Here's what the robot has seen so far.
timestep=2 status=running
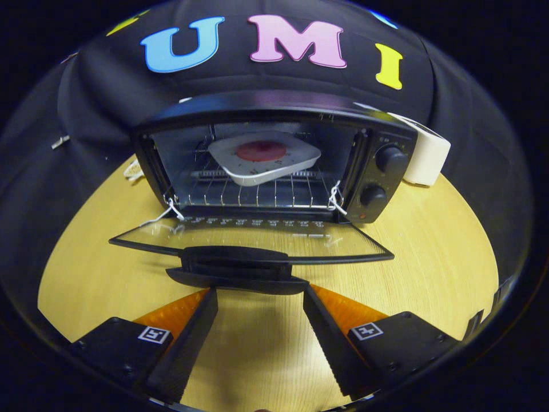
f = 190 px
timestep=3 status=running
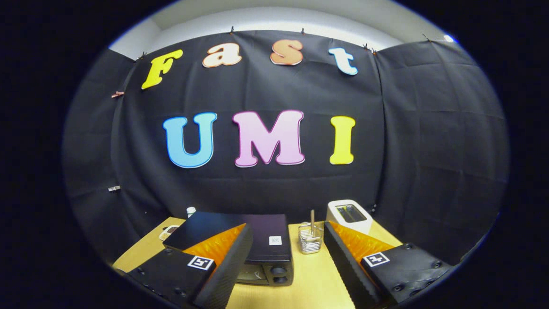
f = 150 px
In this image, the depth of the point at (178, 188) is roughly 772 mm.
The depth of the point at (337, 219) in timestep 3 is 425 mm.
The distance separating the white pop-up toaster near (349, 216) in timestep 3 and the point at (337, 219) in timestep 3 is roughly 50 mm.
